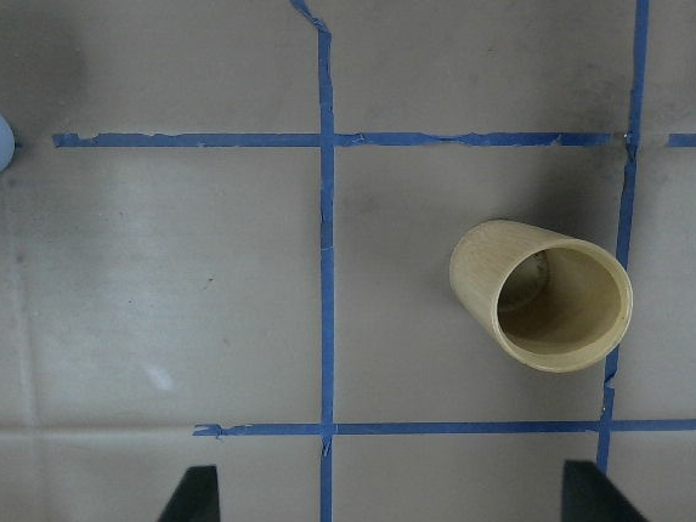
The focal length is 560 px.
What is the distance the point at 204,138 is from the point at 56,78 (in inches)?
4.62

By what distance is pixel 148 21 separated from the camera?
1.358 feet

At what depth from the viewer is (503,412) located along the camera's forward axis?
0.471 m

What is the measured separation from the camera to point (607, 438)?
0.477m

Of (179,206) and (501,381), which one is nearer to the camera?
(179,206)

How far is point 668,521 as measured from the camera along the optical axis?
493 millimetres

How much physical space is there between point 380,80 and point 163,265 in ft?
0.727

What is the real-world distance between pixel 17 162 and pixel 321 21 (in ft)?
0.836

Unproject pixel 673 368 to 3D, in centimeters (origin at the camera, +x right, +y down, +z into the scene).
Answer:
(27.3, 9.0, 46.7)

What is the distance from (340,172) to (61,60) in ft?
0.732

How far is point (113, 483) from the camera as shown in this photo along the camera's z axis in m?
0.478

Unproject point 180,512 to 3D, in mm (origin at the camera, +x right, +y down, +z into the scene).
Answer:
(-36, 54, 119)

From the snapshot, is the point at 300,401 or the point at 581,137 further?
the point at 300,401

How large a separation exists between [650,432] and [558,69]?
313 mm

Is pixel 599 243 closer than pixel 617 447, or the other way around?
pixel 599 243

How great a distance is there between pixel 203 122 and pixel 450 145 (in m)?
0.189

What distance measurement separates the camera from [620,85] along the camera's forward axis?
427mm

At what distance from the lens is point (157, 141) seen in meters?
0.429

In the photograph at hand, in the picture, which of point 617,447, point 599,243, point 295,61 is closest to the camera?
point 295,61

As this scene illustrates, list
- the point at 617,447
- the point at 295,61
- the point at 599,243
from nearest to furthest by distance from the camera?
the point at 295,61 < the point at 599,243 < the point at 617,447

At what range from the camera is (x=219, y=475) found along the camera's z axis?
0.478m

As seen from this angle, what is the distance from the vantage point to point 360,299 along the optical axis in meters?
0.452

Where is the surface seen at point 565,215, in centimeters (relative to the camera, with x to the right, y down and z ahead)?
(17.2, -3.6, 44.3)
